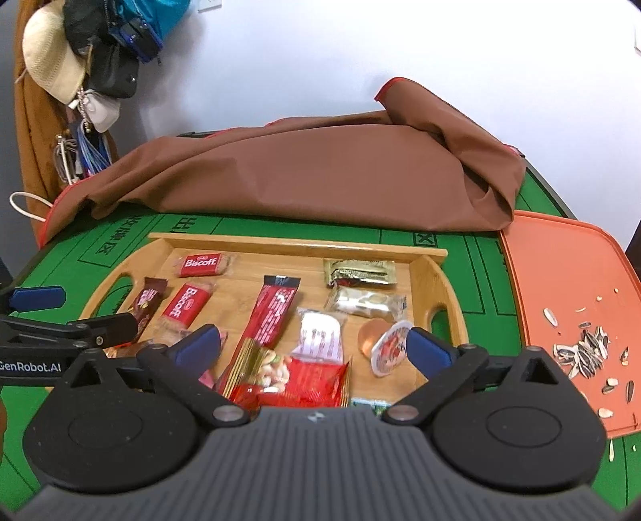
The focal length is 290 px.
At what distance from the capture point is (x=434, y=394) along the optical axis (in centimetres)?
6.3

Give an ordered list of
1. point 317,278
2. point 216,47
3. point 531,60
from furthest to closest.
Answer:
point 216,47, point 531,60, point 317,278

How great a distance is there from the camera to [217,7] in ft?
2.092

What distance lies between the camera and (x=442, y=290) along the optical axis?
25.4 cm

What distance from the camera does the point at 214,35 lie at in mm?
703

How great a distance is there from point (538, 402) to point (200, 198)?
45.4cm

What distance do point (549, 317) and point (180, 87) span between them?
1.130 m

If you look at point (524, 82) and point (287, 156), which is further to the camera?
point (524, 82)

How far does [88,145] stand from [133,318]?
0.817m

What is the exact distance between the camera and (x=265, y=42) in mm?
705

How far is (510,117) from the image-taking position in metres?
0.680

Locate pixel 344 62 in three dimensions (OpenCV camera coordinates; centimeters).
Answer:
(7.7, -53.9, 71.2)

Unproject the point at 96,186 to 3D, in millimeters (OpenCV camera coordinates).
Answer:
(-381, -118, 405)

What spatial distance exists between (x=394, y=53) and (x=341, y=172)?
532mm

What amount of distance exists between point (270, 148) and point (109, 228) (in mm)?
321

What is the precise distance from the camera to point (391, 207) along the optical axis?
38.4 cm

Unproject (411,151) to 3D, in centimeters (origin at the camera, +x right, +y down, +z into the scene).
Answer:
(15.0, -16.5, 44.0)

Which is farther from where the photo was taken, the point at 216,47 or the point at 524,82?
the point at 216,47

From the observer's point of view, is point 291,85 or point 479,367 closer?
point 479,367

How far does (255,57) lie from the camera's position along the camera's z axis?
0.742 metres

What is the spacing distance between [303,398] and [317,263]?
0.172 m

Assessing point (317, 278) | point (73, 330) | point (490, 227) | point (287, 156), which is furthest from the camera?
point (287, 156)

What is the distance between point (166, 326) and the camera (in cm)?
26.7
